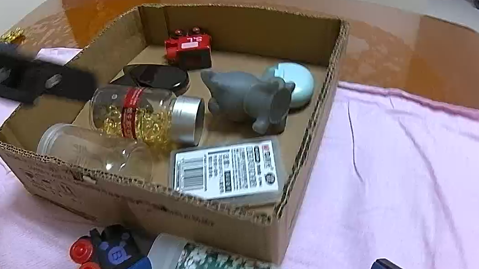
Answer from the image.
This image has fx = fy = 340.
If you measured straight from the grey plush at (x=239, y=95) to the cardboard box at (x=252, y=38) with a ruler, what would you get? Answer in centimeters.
13.0 centimeters.
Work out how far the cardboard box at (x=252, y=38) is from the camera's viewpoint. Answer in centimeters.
35.4 centimeters.
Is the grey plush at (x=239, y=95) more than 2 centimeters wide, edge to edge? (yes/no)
Yes.
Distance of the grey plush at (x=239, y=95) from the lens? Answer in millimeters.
262 millimeters.
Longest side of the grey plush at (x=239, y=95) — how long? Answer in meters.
0.064 meters.
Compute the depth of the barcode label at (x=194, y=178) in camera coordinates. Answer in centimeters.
25.0 centimeters.
